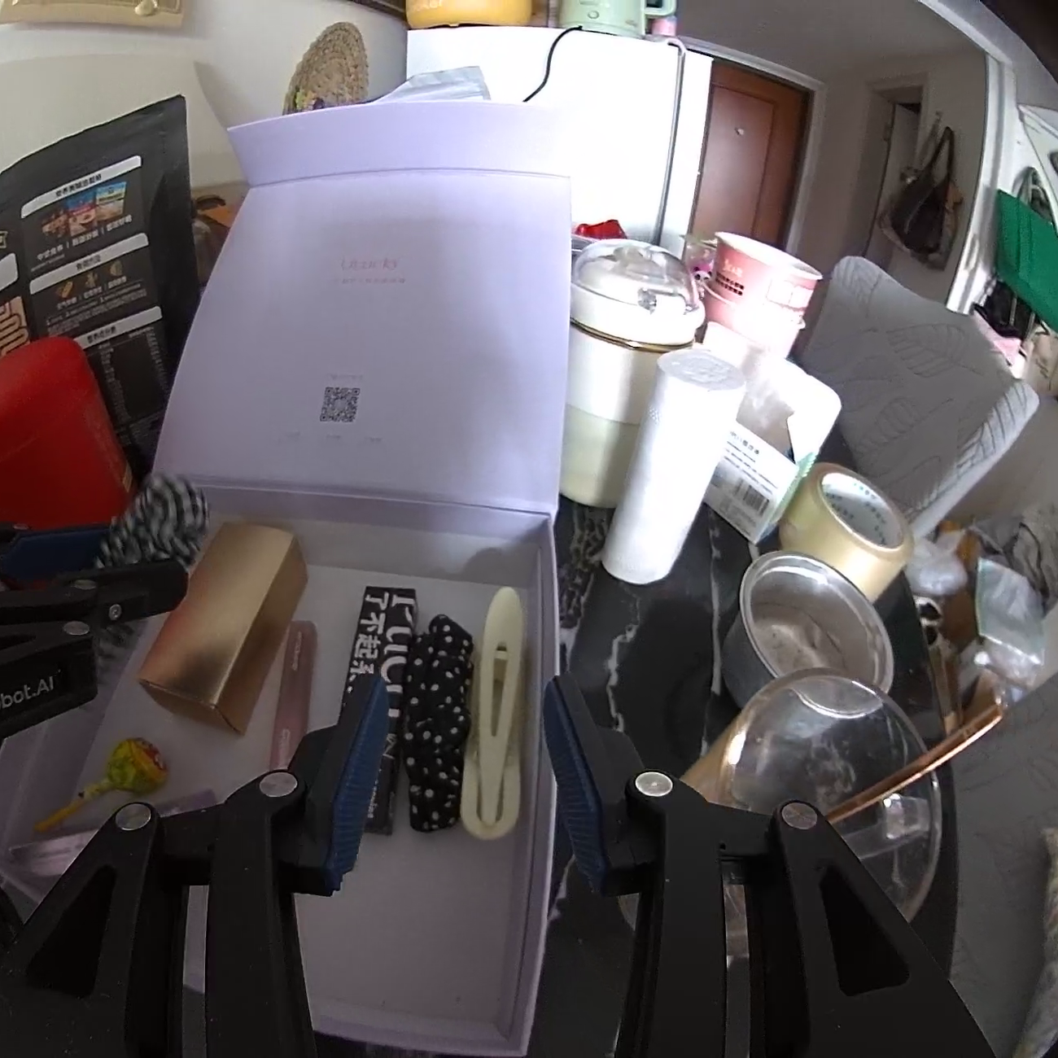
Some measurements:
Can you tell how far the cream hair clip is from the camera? 7.9 in
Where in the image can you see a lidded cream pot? 631,367
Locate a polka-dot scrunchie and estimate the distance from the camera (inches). 440,717, 7.7 in
